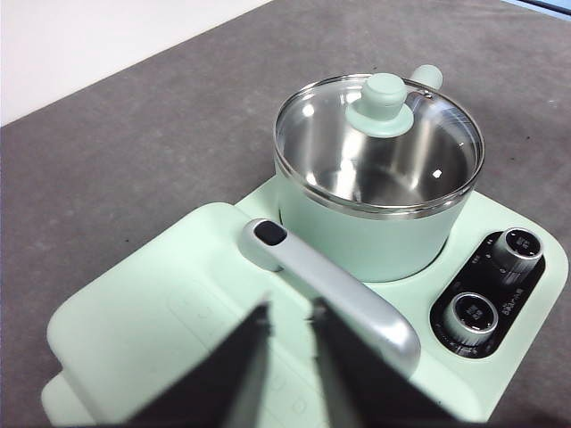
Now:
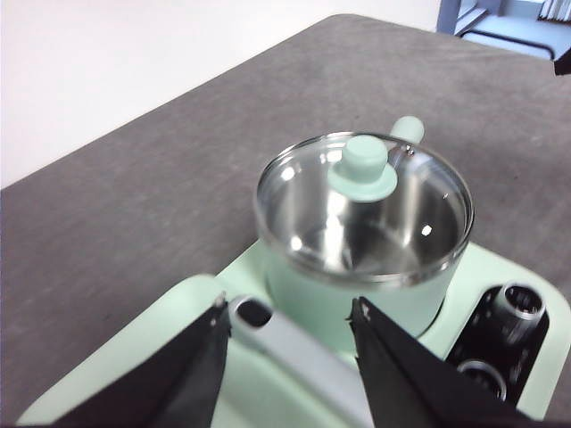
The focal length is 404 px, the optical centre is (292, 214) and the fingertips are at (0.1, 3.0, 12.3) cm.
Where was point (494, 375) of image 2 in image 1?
[488, 306]
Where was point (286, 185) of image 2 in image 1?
[306, 122]
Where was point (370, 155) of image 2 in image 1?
[389, 92]
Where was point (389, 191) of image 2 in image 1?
[404, 130]
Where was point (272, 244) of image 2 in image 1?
[289, 174]
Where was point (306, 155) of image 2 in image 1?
[326, 94]
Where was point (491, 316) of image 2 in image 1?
[490, 258]
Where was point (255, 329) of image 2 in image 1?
[270, 247]
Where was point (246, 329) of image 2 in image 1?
[262, 247]
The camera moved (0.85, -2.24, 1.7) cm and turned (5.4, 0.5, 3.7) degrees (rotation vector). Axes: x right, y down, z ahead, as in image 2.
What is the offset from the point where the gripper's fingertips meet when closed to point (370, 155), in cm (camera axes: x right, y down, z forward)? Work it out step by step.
Same point in image 1: (389, 92)
Lens distortion: small
Without the rotation = (389, 92) rotated by (-5.4, -0.5, -3.7) degrees = (376, 127)
Parallax in y = 127 − 155 = -28 px
Pixels from centre = 127 − 214 = -87 px
Depth = (focal length × move down − pixels from centre × move ahead) ÷ parallax = (404 × (-2.24) − (-87) × 1.7) ÷ (-28) = (-904.96 − (-147.9)) ÷ (-28) = -757.06 ÷ (-28) = 27.0 cm
Right of the camera = (x − centre x) × depth ÷ focal length = (370 − 292) × 27.0 ÷ 404 = 5.2 cm
Down from the camera = (y − centre y) × depth ÷ focal length = (155 − 214) × 27.0 ÷ 404 = -3.9 cm
From the fingertips = (right, down, depth) − fingertips = (5.2, -3.9, 27.0) − (0.1, 3.0, 12.3) = (5.1, -6.9, 14.7) cm
Would closing now pinch that exact spot? no
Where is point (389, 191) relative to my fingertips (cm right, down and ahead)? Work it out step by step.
Same point in image 1: (404, 130)
Lens distortion: small
Without the rotation = (404, 130) rotated by (-5.4, -0.5, -3.7) degrees = (394, 162)
Parallax in y = 162 − 191 = -29 px
Pixels from centre = 162 − 214 = -52 px
Depth = (focal length × move down − pixels from centre × move ahead) ÷ parallax = (404 × (-2.24) − (-52) × 1.7) ÷ (-29) = (-904.96 − (-88.4)) ÷ (-29) = -816.56 ÷ (-29) = 28.2 cm
Right of the camera = (x − centre x) × depth ÷ focal length = (389 − 292) × 28.2 ÷ 404 = 6.8 cm
Down from the camera = (y − centre y) × depth ÷ focal length = (191 − 214) × 28.2 ÷ 404 = -1.6 cm
From the fingertips = (right, down, depth) − fingertips = (6.8, -1.6, 28.2) − (0.1, 3.0, 12.3) = (6.7, -4.6, 15.9) cm
Would closing now pinch that exact spot? no
